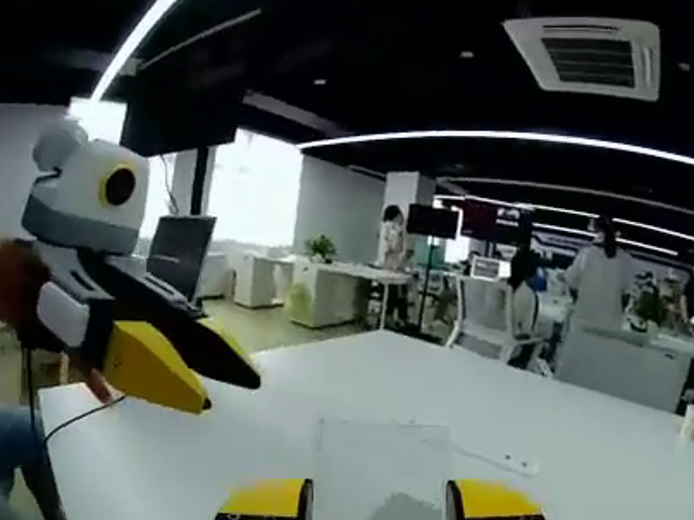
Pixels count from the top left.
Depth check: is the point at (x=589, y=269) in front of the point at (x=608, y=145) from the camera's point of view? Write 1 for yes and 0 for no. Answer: 1
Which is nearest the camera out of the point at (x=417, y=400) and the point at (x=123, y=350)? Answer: The point at (x=123, y=350).
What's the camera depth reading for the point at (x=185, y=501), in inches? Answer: 13.3 inches.
